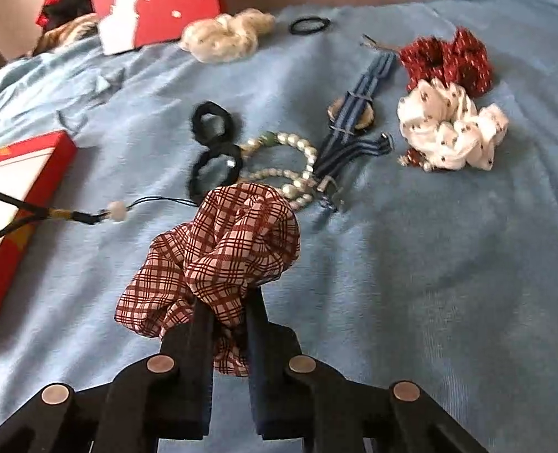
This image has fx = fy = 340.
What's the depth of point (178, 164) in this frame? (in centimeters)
28.7 centimeters
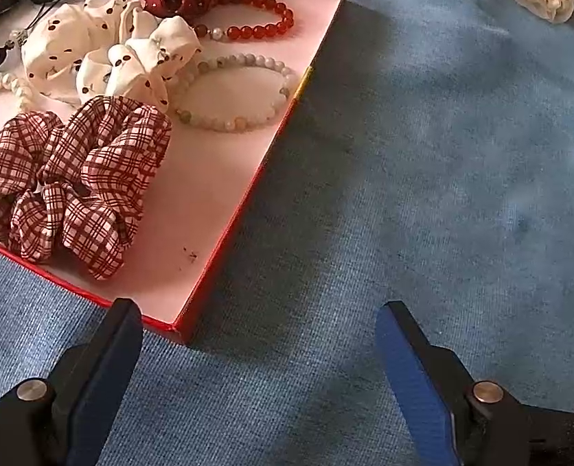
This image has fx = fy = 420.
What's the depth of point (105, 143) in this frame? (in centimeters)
15.1 centimeters
